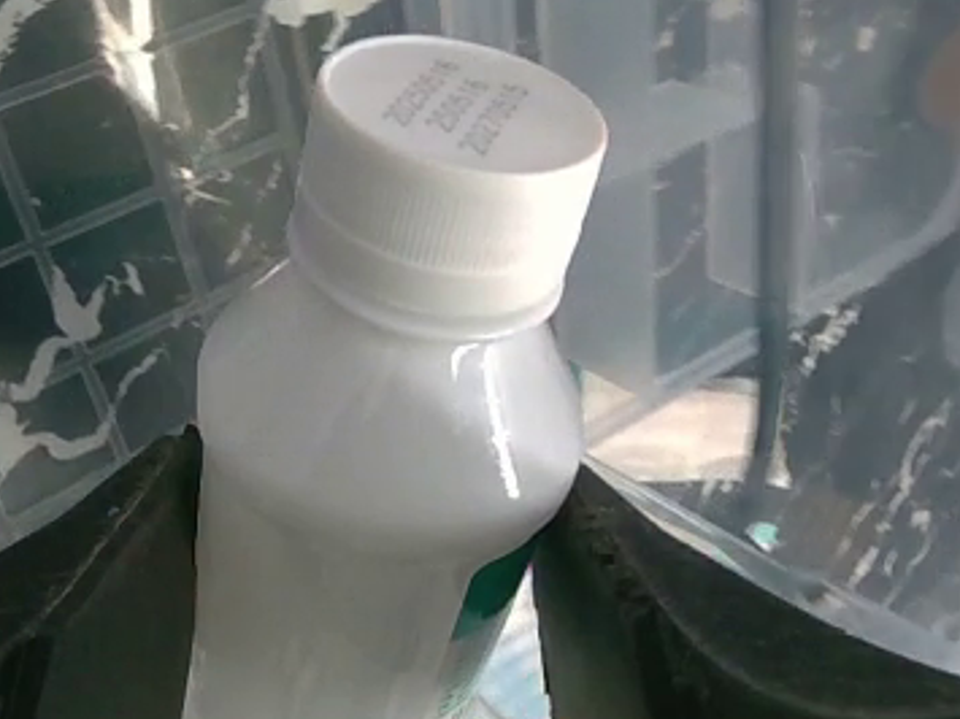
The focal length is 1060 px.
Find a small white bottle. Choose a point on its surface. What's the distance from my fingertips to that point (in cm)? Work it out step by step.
Where the fingertips would meet: pixel (364, 469), depth ~ 14.9 cm
Small white bottle: pixel (388, 395), depth ~ 10.4 cm
Ahead = object depth - fingertip depth = 10.4 - 14.9 = -4.5 cm
Right of the fingertips ~ 0.3 cm
Down from the fingertips ~ -1.3 cm
Straight-line distance = sqrt(ahead**2 + right**2 + down**2) = sqrt((-4.5)**2 + 0.3**2 + (-1.3)**2) = 4.7 cm
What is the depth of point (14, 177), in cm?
15.5
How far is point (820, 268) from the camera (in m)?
0.286
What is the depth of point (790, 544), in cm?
33.2
